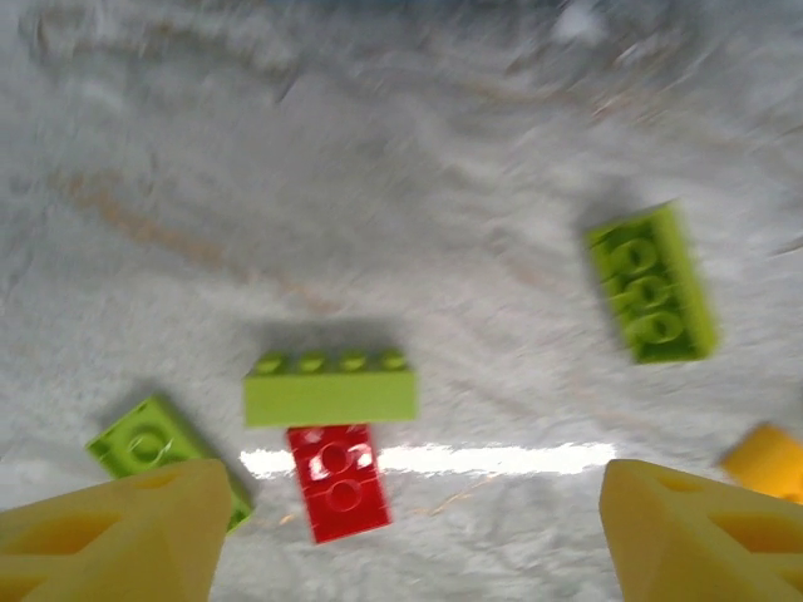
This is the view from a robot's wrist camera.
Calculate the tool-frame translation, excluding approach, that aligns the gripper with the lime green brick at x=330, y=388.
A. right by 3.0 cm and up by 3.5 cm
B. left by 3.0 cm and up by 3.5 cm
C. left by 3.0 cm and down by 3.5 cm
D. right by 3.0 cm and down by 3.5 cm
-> C
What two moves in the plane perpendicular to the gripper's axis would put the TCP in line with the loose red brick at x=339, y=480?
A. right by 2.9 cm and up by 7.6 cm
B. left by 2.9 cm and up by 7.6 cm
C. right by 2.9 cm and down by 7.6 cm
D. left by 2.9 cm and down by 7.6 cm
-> D
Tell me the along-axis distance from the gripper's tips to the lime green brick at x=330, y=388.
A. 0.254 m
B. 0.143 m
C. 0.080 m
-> C
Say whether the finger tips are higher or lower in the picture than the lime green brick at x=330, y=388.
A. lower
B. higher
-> A
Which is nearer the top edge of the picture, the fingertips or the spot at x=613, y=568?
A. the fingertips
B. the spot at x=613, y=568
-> A
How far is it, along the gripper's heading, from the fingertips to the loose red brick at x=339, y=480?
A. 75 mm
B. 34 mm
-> A
